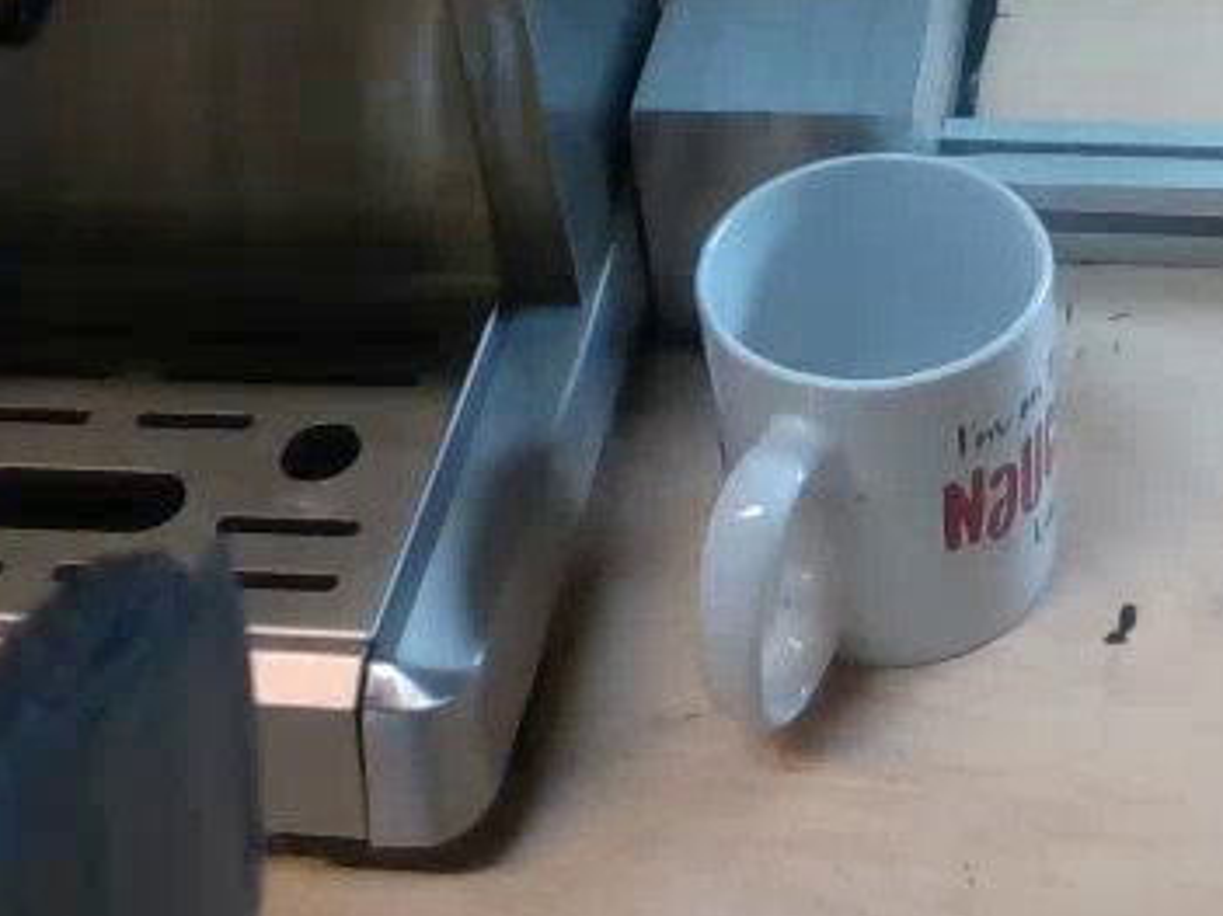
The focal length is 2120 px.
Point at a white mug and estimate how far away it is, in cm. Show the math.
Pixel: (879, 283)
Opposite edges: (874, 154), (880, 663)
Apparent span = sqrt((880 - 874)**2 + (663 - 154)**2) = 509 px
Physical span ~ 12.0 cm
Depth = focal length * physical span / apparent span = 2120 * 12.0 / 509 = 50.0 cm
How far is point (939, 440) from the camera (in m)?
0.46
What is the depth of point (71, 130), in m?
0.54
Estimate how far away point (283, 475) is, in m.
0.49
